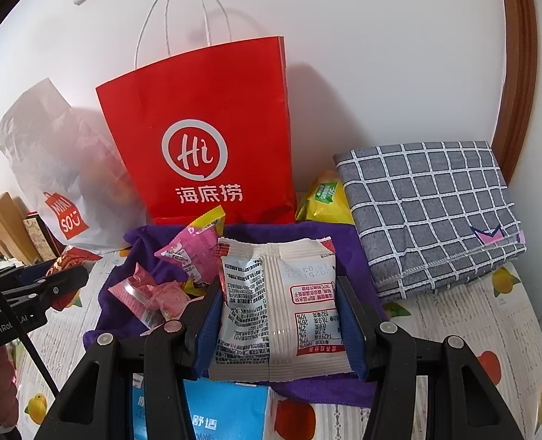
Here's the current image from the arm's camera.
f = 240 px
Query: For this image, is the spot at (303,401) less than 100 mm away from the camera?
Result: no
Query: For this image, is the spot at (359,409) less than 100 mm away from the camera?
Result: no
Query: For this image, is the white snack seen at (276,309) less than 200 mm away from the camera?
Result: yes
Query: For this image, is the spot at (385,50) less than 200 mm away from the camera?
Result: no
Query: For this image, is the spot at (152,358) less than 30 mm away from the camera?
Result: no
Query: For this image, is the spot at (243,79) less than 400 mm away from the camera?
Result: yes
